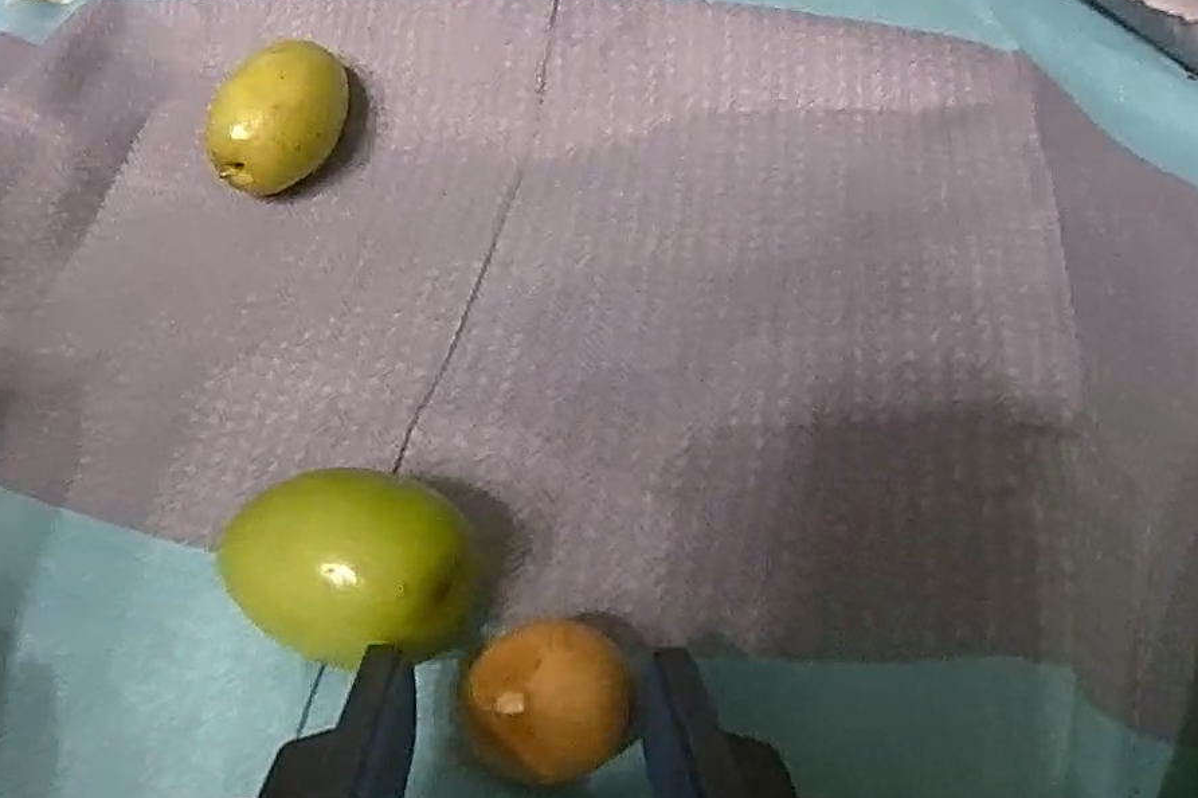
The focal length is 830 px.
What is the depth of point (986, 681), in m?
0.107
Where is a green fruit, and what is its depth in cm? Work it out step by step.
Pixel: (343, 564)
Edges: (346, 469), (346, 667)
Apparent span = 667 - 469 = 198 px
Physical span ≈ 3.2 cm
Depth = focal length * physical span / apparent span = 830 * 3.2 / 198 = 13.4 cm
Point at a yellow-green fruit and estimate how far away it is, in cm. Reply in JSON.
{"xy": [275, 116], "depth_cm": 18.4}
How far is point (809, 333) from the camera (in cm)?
15.5
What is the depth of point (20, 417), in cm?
17.5
